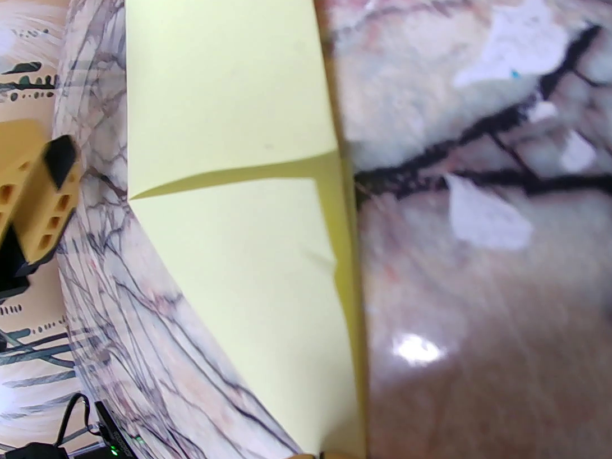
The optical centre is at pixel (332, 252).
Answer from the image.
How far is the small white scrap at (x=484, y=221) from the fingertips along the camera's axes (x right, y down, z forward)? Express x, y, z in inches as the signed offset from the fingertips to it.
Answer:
0.9, -2.1, -1.3
